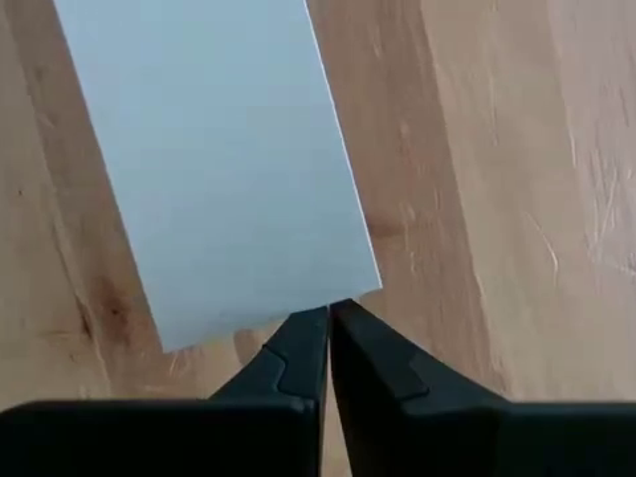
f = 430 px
Which has the larger distance to the camera, the spot at 489,297 or the flat white cover strip near 217,158?
Answer:
spot at 489,297
What's the depth to the spot at 514,255, in centimeters?
Answer:
16.0
Which has more distance from the camera: the spot at 162,180 or the spot at 57,347?
Answer:
spot at 57,347
